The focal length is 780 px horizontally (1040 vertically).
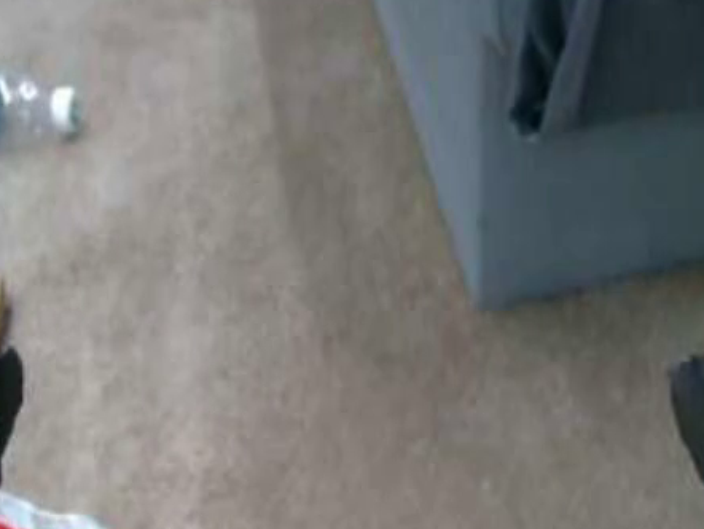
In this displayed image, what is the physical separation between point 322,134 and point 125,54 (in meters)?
0.275

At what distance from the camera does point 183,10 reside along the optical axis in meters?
0.899

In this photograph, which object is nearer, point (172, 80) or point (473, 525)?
point (473, 525)

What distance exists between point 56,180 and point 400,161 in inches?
12.87

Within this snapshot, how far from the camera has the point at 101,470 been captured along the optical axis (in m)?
0.517

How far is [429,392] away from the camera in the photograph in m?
0.531

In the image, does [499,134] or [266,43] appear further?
[266,43]

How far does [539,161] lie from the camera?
493 millimetres

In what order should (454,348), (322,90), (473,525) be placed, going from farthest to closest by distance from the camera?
(322,90) → (454,348) → (473,525)

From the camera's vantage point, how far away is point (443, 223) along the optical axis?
0.629 metres

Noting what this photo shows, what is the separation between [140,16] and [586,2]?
0.649 meters

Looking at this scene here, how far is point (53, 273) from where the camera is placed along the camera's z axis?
0.648 metres

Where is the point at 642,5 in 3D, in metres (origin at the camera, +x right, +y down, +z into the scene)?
(0.137, -0.091, 0.394)

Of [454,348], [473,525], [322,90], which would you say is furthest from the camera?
[322,90]

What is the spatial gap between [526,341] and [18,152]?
52.3cm

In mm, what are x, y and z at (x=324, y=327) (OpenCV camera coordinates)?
(-22, 36, 578)

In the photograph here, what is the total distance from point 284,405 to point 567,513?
19.4 centimetres

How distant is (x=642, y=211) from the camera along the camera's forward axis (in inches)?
20.79

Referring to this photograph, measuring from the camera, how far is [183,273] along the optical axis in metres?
0.629

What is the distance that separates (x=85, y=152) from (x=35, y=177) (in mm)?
51

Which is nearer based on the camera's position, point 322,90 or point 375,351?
point 375,351

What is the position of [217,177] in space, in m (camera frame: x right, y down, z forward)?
(-0.124, -0.058, 0.704)

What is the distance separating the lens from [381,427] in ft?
1.695
